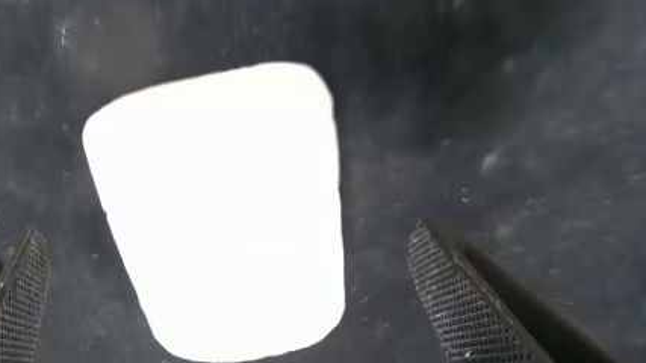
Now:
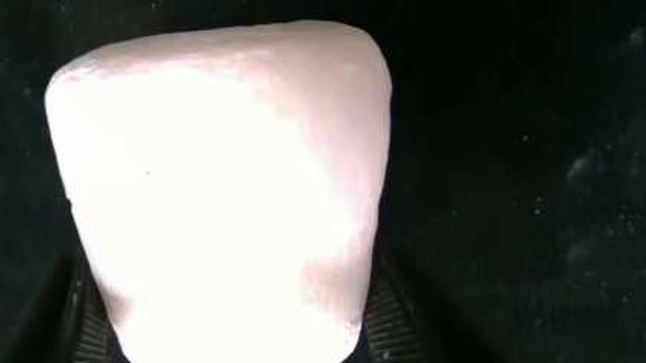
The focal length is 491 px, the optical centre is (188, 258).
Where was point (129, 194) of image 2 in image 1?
[146, 197]
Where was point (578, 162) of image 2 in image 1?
[488, 158]
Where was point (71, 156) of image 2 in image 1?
[102, 171]
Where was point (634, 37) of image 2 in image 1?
[508, 63]
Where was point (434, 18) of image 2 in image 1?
[362, 58]
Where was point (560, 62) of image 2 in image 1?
[459, 84]
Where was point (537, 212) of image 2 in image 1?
[465, 200]
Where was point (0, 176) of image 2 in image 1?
[42, 193]
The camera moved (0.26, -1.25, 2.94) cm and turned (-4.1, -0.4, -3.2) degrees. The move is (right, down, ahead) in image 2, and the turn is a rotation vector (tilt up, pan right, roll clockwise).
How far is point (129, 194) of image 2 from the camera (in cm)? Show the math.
Same point in image 1: (146, 197)
Lens distortion: small
With the camera's turn undone = (146, 197) rotated by (4.1, 0.4, 3.2) degrees = (153, 159)
Disparity in y = 159 - 194 = -35 px
Pixels from centre = 159 - 258 = -99 px
Depth = (focal length * move down - pixels from centre * move ahead) / disparity = (491 * (-1.25) - (-99) * 2.94) / (-35) = (-613.75 - (-291.06)) / (-35) = -322.69 / (-35) = 9.2 cm
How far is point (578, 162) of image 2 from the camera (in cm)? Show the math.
Same point in image 1: (488, 158)
Lens distortion: small
With the camera's turn undone = (488, 158) rotated by (4.1, 0.4, 3.2) degrees = (504, 138)
Disparity in x = 504 - 578 = -74 px
Pixels from centre = 504 - 188 = 316 px
Depth = (focal length * move right - pixels from centre * move ahead) / disparity = (491 * 0.26 - 316 * 2.94) / (-74) = (127.66 - 929.04) / (-74) = -801.38 / (-74) = 10.8 cm
